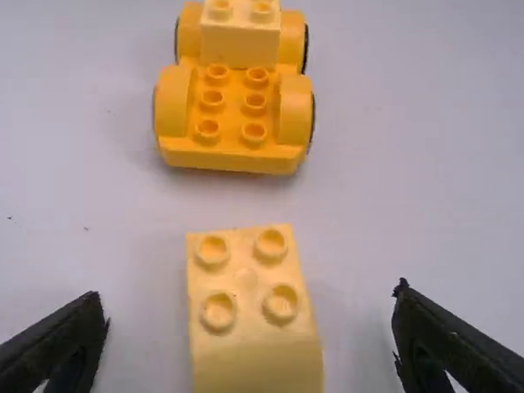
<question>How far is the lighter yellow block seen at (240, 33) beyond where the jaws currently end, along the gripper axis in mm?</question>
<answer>78</answer>
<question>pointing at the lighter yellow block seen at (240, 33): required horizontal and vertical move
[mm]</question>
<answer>3 to the left, 66 up</answer>
